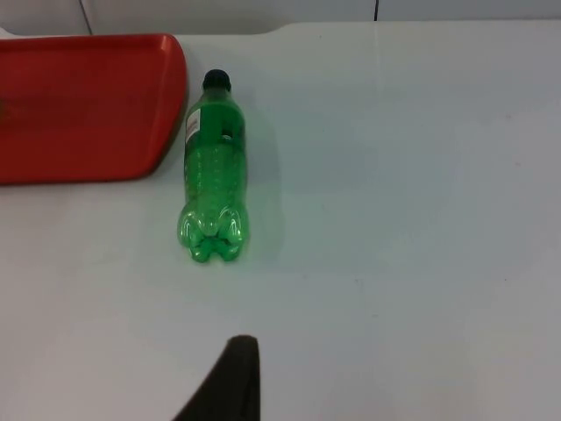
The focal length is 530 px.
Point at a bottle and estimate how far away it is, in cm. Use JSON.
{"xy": [213, 225], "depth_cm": 44.8}
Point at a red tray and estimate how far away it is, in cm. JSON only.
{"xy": [92, 104], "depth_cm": 62.4}
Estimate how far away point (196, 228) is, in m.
0.451
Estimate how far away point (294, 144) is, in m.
0.577
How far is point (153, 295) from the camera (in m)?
0.461
